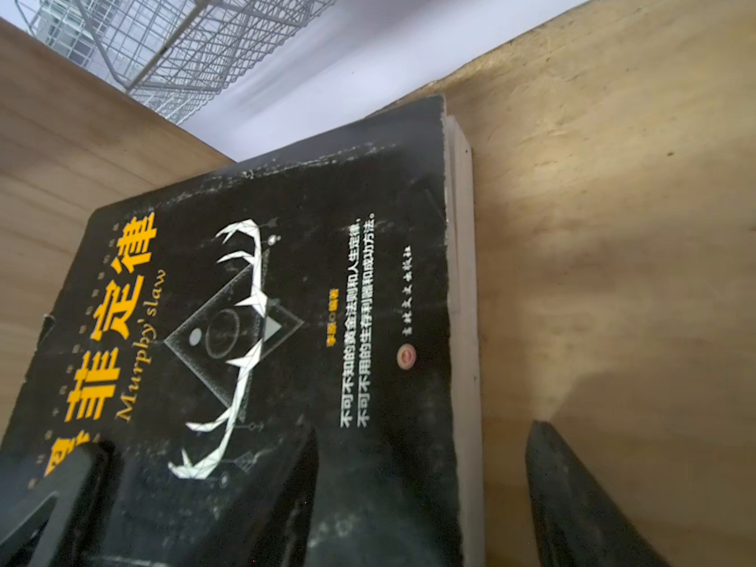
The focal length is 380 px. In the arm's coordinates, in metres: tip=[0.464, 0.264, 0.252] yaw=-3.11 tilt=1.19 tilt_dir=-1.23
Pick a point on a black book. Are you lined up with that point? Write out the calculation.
Black book: pixel (282, 283)
Where the gripper would land, going straight down: (418, 446)
Error right in the picture: about -0.047 m
Error up in the picture: about 0.051 m
Picture right, in the arm's axes = (cos(yaw), sin(yaw)) = (cos(-3.11), sin(-3.11)) = (-1.000, -0.032)
Picture up, in the arm's axes = (-sin(yaw), cos(yaw)) = (0.032, -1.000)
Move = error right * picture right + error up * picture up = -0.047 * (-1.000, -0.032) + 0.051 * (0.032, -1.000) = (0.049, -0.049) m
Goal = tip + move = (0.464, 0.264) + (0.049, -0.049) = (0.513, 0.215) m
Length of the move = sqrt(0.049^2 + (-0.049)^2) = 0.069 m
Lined up (within 0.02 m)? 0.069 >= 0.02, so no
